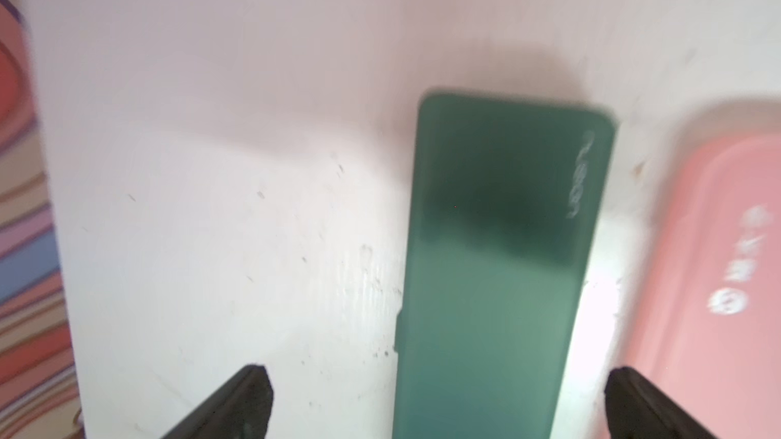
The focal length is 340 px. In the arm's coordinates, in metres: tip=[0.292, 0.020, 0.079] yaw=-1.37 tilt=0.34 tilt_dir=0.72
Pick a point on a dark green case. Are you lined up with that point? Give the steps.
Dark green case: pixel (513, 160)
Going straight down, the gripper lands at: (460, 310)
Gap right in the picture ≈ 0.018 m
Gap up in the picture ≈ 0.055 m
Picture right, in the arm's axes = (cos(yaw), sin(yaw)) = (cos(-1.37), sin(-1.37)) = (0.199, -0.980)
Picture up, in the arm's axes = (-sin(yaw), cos(yaw)) = (0.980, 0.199)
Move = gap right × picture right + gap up × picture up = 0.018 × (0.199, -0.980) + 0.055 × (0.980, 0.199) = (0.057, -0.007) m
Target = tip + move = (0.292, 0.020) + (0.057, -0.007) = (0.349, 0.013) m
Length of the move = √(0.057² + (-0.007)²) = 0.057 m
Lined up (within 0.02 m)? 0.057 ≥ 0.02, so no
